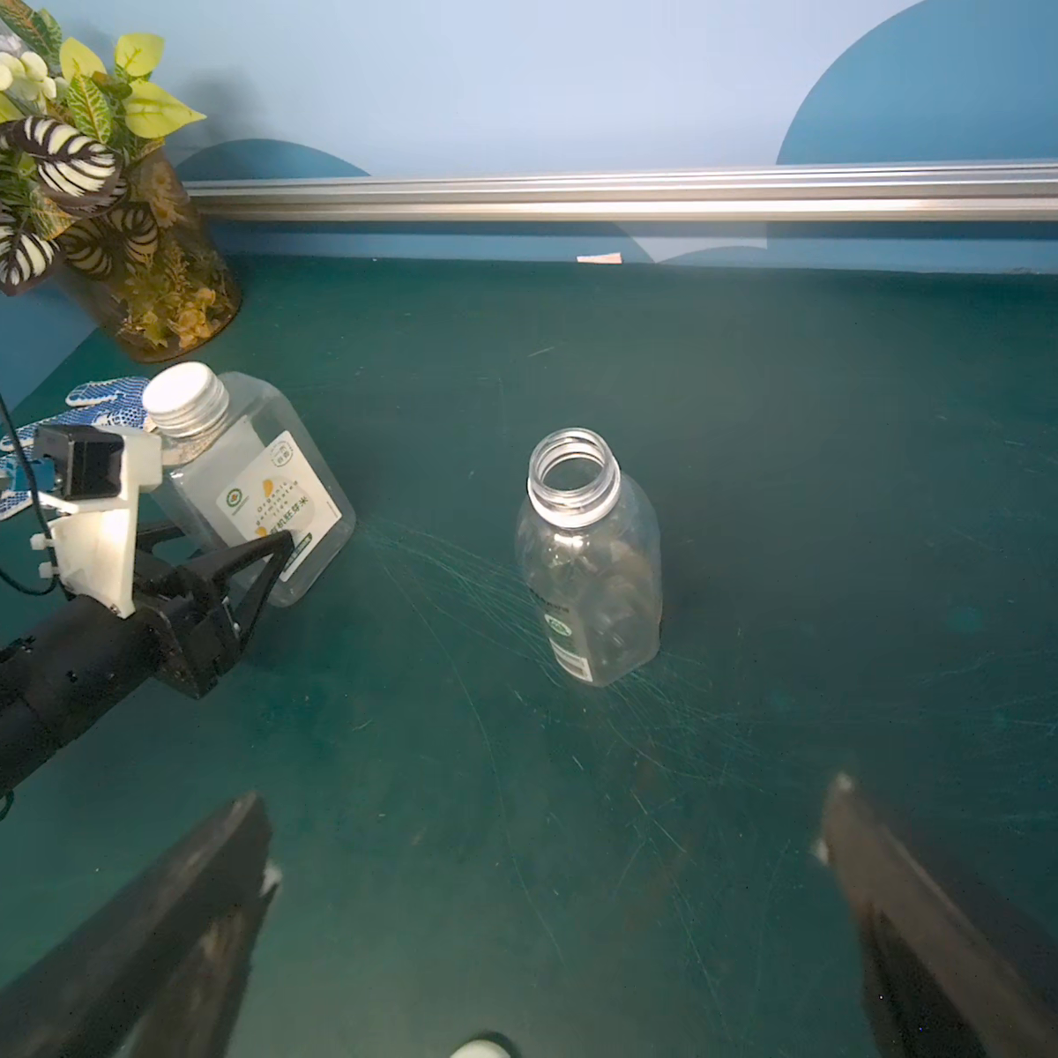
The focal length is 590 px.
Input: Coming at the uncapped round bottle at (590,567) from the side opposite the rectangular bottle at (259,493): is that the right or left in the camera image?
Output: right
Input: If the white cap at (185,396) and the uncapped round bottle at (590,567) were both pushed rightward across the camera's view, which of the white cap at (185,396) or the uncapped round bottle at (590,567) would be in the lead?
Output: the uncapped round bottle
